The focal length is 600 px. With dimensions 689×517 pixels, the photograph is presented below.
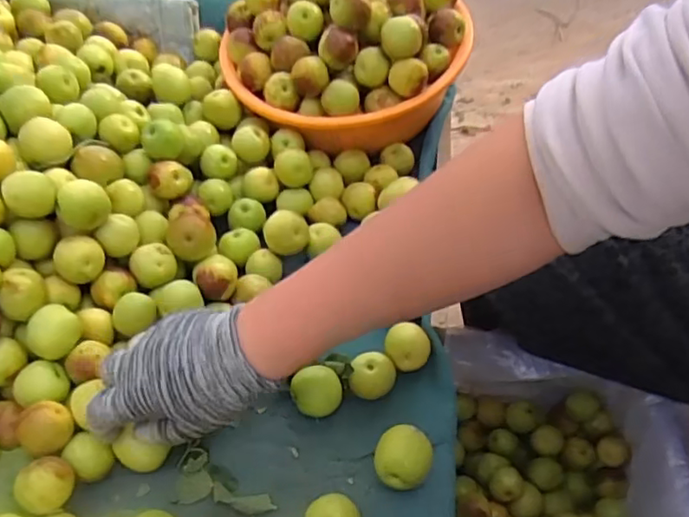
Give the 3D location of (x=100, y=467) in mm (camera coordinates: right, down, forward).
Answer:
(-175, 151, 429)

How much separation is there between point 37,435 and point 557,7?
1724mm

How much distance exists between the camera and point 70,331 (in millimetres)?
451

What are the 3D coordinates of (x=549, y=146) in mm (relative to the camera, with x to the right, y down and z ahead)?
(109, -59, 323)

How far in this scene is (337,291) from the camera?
1.151 ft

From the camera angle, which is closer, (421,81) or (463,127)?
(421,81)

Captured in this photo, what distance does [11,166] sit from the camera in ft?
1.552

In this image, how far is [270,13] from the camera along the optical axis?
2.073ft

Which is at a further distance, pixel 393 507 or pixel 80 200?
pixel 80 200

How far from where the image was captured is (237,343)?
366 millimetres

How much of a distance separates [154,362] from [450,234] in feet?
0.649

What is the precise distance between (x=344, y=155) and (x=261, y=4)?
17.4 centimetres

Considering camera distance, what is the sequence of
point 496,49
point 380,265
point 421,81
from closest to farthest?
1. point 380,265
2. point 421,81
3. point 496,49

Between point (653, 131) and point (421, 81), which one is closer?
point (653, 131)

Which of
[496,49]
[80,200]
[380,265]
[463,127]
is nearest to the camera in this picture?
[380,265]

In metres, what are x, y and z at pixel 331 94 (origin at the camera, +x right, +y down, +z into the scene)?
(-0.012, -0.159, 0.601)

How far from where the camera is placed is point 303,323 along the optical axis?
1.165 feet

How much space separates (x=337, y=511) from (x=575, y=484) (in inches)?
15.70

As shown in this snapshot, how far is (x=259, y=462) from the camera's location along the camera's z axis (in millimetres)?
439

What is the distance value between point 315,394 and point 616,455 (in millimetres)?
386

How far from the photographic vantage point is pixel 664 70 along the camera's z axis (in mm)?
267

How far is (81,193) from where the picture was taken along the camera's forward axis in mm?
475

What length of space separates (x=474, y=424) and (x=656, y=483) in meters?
0.198
